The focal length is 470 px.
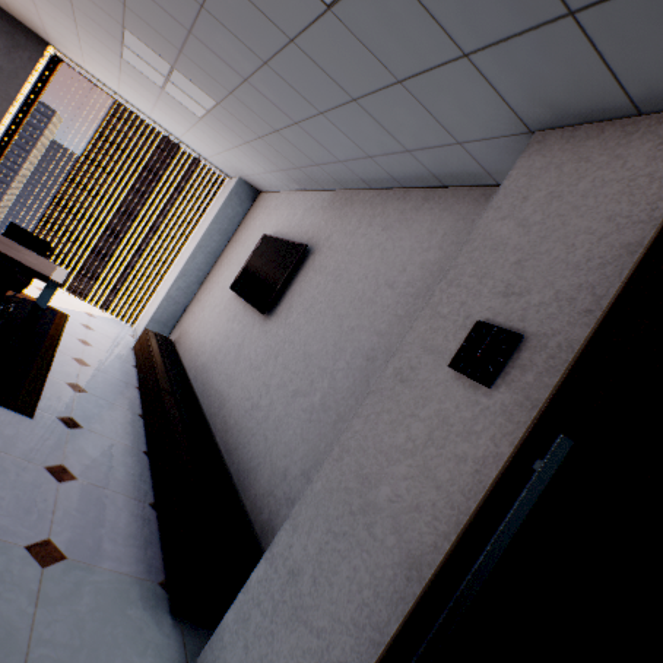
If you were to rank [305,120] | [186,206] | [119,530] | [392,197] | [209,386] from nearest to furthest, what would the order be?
[119,530]
[305,120]
[392,197]
[209,386]
[186,206]

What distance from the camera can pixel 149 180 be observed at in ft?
188

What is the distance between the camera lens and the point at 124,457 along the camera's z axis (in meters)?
3.62

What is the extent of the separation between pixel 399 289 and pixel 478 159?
35.6 inches

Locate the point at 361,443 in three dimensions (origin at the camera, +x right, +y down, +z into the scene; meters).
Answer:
(0.12, 0.49, 2.08)

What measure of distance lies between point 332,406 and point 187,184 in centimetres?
6271

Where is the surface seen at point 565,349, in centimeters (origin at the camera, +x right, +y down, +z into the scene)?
(75, 6, 158)

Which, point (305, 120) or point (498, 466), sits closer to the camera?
point (498, 466)

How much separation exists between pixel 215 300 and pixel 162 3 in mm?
3688

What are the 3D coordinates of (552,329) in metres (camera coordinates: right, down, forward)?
(0.74, -0.01, 1.66)

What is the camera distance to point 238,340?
15.9ft

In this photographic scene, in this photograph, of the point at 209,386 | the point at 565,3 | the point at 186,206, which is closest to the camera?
the point at 565,3

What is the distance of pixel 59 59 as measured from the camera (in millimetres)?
6354

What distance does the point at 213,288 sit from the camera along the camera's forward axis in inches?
258

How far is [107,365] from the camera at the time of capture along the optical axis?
5.26 meters

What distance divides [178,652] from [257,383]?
210cm

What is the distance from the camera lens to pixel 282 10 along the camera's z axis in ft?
7.85

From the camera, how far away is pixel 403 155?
3.21 metres

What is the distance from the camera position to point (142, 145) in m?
55.9

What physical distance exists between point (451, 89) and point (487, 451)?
1.68m

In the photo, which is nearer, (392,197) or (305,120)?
(305,120)

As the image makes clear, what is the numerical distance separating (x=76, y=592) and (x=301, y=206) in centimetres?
431

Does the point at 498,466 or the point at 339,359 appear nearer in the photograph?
the point at 498,466
